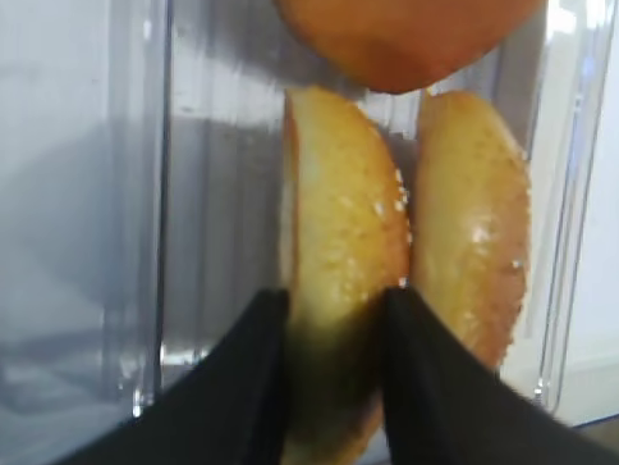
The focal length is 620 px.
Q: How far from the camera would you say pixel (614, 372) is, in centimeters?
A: 30.1
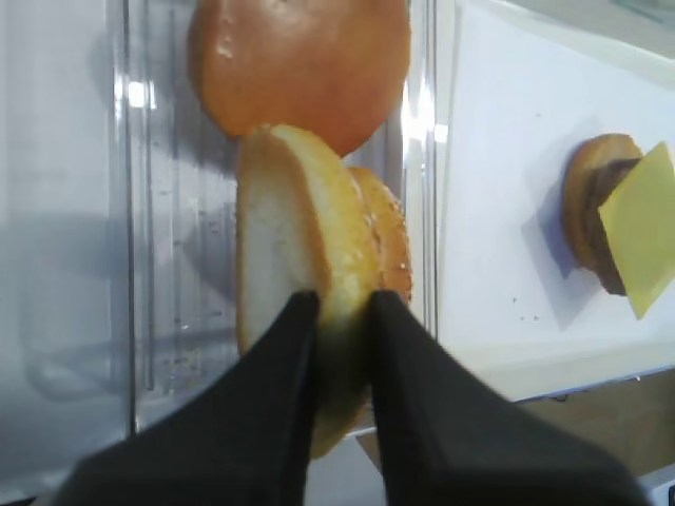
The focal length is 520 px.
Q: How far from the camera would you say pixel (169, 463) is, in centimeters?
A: 5.4
